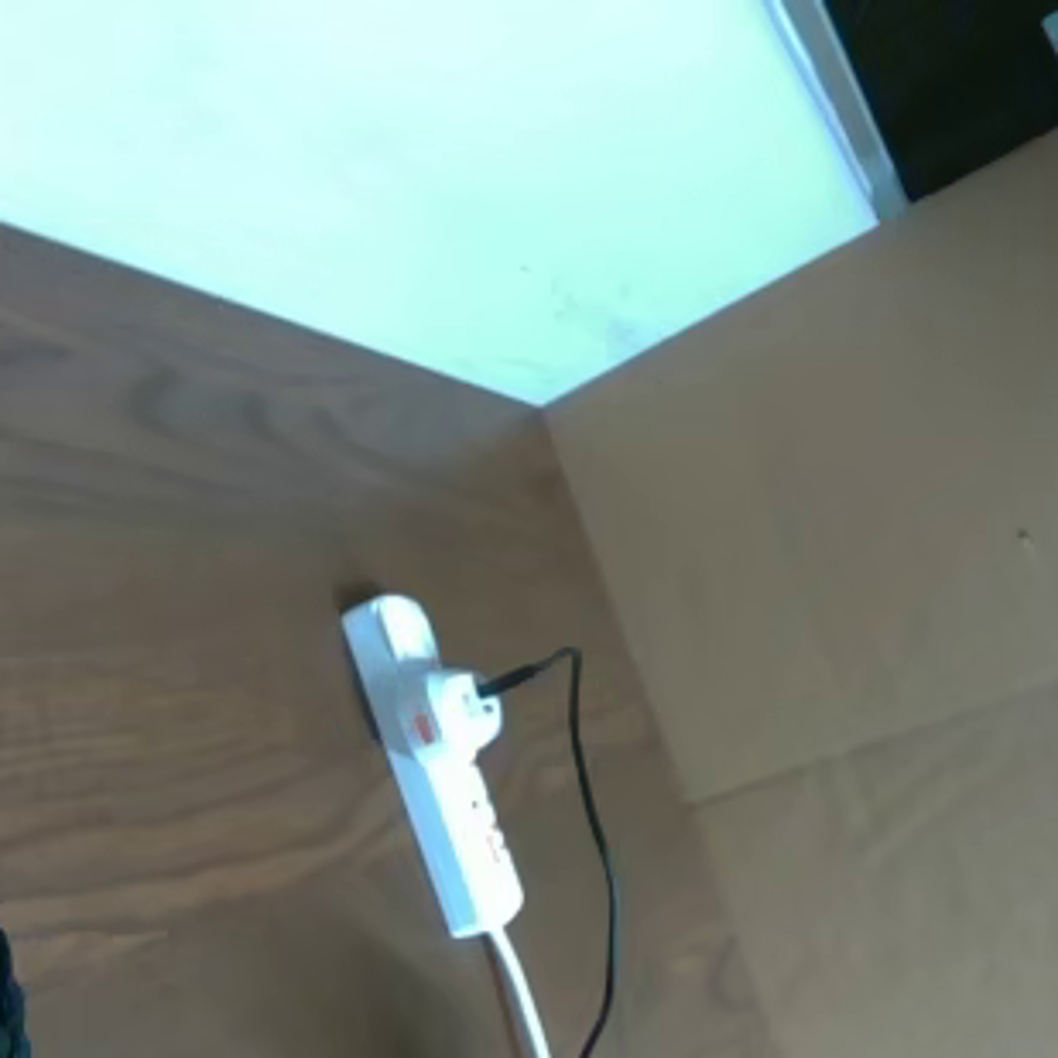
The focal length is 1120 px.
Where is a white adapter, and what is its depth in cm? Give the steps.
Location: (433, 713)
Edges: (394, 595), (510, 917)
Span in pixels = √((510 - 394)² + (917 - 595)²) = 342 px
Real span ≈ 20.5 cm
Depth = focal length · real span / span in pixels = 1120 · 20.5 / 342 = 67.1 cm
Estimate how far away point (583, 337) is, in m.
0.960
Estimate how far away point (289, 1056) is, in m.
0.503
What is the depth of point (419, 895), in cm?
63.4
